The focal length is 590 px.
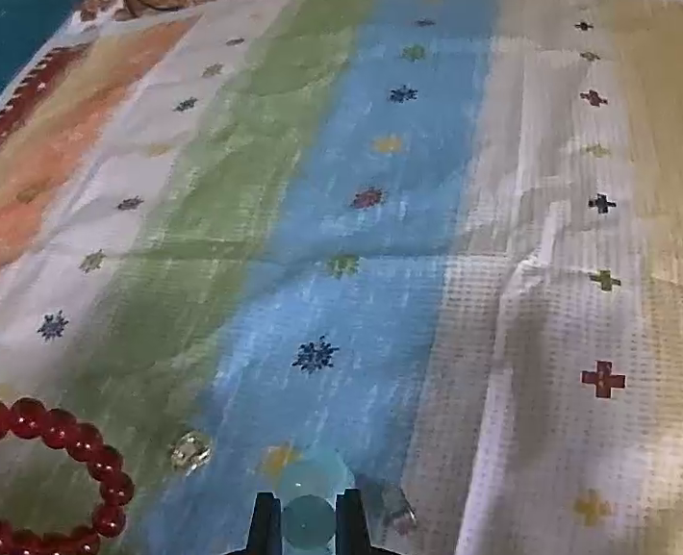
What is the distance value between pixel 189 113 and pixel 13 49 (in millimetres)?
445

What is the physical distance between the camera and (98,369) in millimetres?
326

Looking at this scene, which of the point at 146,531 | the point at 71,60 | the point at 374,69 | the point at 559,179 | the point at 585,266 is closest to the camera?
the point at 146,531

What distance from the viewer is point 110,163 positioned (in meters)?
0.476

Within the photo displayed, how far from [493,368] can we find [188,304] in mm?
183

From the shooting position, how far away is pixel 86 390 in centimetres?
31.7

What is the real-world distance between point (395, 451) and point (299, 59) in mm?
379

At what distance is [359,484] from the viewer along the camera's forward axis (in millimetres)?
245

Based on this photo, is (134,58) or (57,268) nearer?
(57,268)

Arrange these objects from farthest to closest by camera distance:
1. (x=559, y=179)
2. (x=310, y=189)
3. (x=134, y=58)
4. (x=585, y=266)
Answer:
(x=134, y=58)
(x=310, y=189)
(x=559, y=179)
(x=585, y=266)

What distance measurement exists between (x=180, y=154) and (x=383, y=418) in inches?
11.47

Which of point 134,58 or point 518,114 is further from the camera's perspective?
point 134,58

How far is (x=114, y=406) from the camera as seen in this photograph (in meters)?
0.306

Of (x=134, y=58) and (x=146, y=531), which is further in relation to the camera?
(x=134, y=58)

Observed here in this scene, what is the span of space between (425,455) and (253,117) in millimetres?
316

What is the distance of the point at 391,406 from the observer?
267 millimetres

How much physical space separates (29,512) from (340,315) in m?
0.199

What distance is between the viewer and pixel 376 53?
1.591 ft

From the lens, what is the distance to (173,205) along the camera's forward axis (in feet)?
1.357

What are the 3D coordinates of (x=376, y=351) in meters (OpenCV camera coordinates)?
(0.017, 0.036, 0.290)

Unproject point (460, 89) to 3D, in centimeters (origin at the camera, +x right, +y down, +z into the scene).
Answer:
(8.8, -14.2, 42.3)

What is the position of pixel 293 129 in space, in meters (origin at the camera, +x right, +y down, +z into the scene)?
(-0.035, -0.112, 0.437)

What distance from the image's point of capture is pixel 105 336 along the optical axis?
0.344 m
